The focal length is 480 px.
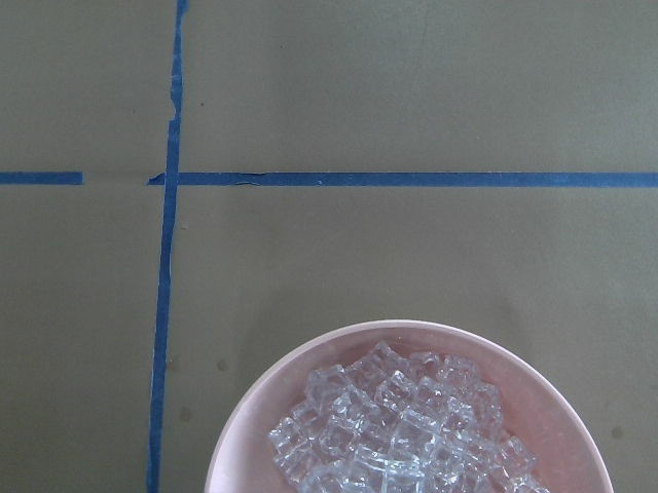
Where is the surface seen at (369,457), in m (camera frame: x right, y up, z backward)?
(0.024, -0.128, -0.286)

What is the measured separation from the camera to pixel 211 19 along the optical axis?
0.371m

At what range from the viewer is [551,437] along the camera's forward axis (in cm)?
25.6

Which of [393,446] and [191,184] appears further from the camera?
[191,184]

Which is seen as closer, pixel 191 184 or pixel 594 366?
pixel 594 366

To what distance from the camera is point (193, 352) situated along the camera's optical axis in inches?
13.85

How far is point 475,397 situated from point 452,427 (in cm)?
2.3

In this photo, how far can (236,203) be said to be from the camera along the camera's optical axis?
35.7 centimetres

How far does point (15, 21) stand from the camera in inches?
15.34

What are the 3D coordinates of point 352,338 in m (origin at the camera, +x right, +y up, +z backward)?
(0.012, -0.052, -0.262)

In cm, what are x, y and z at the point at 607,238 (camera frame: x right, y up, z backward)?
(19.1, 0.4, -32.8)

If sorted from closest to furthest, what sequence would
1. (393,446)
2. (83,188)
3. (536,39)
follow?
(393,446) < (536,39) < (83,188)

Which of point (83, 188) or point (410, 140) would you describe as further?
point (83, 188)

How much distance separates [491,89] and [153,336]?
0.308 meters

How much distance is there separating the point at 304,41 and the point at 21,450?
0.380 meters

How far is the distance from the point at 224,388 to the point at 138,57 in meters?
0.266

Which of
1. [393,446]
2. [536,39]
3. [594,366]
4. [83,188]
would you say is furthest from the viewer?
[83,188]

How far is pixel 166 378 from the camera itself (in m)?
0.352

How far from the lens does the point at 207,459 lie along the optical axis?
34.4 cm

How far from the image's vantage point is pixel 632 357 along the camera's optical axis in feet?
1.051

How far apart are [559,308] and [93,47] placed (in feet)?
1.333

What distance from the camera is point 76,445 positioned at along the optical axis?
14.01 inches

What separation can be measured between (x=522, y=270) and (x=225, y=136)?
9.40 inches
